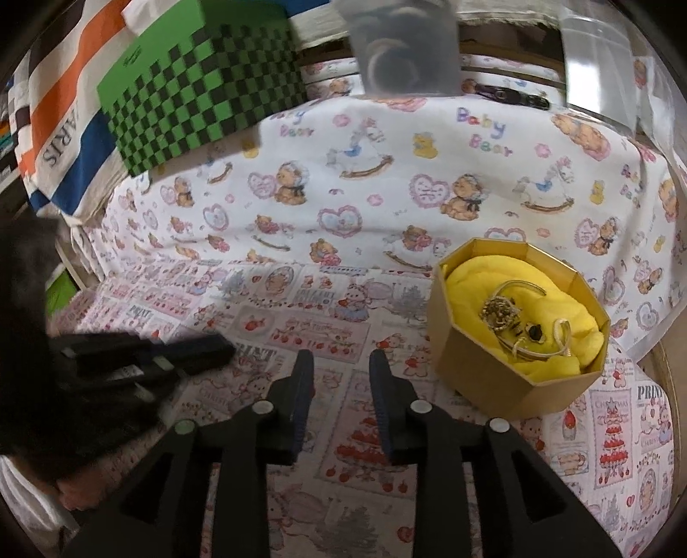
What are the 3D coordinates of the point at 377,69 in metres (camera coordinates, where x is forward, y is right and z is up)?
(0.130, 0.025, 0.149)

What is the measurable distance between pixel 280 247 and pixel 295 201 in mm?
58

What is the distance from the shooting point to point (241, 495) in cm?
4.3

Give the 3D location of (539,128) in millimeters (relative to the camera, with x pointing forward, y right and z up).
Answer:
(100, 118, 96)

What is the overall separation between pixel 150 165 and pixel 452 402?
31.5 centimetres

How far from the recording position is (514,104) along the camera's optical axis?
0.11 m

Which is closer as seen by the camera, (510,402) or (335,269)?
(510,402)

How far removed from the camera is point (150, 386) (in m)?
0.09

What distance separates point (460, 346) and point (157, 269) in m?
0.38

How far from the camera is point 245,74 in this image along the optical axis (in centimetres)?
13.6

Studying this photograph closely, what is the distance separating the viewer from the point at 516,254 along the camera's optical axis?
166mm

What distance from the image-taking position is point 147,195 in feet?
0.79

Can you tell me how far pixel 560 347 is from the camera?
0.382 ft

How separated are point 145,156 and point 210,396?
0.746ft

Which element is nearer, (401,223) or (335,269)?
(401,223)

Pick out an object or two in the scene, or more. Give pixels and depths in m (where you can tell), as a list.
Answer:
- octagonal cardboard box (485, 373): 0.104 m
- striped towel (64, 128)

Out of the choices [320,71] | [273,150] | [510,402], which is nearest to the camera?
[510,402]

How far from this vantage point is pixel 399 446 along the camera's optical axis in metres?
0.07
